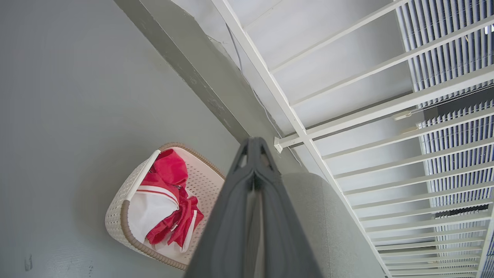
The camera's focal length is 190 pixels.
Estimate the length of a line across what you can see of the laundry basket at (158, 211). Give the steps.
Real size ~ 22.2 cm
Endpoints: (140, 253), (187, 148)
Size in pixels = sqrt((187 - 140)**2 + (253 - 148)**2) = 115 px
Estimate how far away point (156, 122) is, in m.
0.564
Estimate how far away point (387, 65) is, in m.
0.686
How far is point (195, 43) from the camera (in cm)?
74.2
